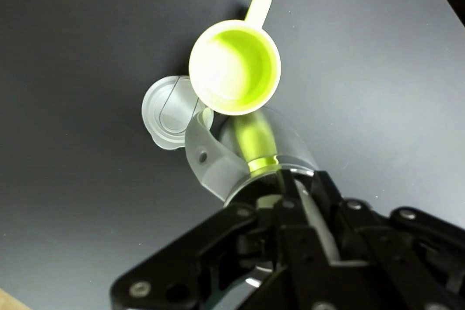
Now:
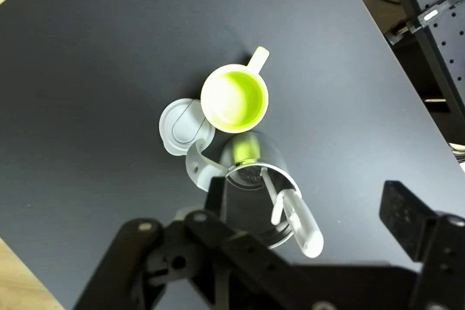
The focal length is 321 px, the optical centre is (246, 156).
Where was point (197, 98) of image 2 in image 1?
[184, 74]
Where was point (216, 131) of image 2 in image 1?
[215, 114]
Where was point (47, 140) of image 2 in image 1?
[8, 153]
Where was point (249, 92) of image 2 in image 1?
[251, 56]
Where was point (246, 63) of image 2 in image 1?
[243, 17]
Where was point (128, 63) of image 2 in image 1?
[88, 40]
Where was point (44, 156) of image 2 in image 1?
[9, 173]
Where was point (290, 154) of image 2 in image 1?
[311, 127]
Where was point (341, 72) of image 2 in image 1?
[364, 12]
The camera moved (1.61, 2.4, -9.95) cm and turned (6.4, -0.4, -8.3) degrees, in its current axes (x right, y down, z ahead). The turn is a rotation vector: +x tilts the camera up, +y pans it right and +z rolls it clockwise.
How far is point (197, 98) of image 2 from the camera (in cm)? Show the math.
Same point in image 1: (184, 74)
Lens distortion: small
With the camera's turn undone = (184, 74) rotated by (-6.4, 0.4, 8.3) degrees = (197, 104)
Parallax in y = 104 − 98 = 6 px, too small to triangulate
Depth by eye ≈ 49.6 cm
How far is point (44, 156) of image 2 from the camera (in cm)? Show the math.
Same point in image 1: (9, 173)
Lens distortion: small
With the camera's turn undone = (9, 173) rotated by (-6.4, 0.4, 8.3) degrees = (8, 175)
Parallax in x = 8 − 44 = -36 px
Pixels from centre = 8 − 246 = -238 px
Depth = (focal length × move right − pixels from centre × move ahead) / parallax = (321 × 1.61 − (-238) × (-9.95)) / (-36) = (516.81 − 2368.1) / (-36) = -1851.29 / (-36) = 51.4 cm
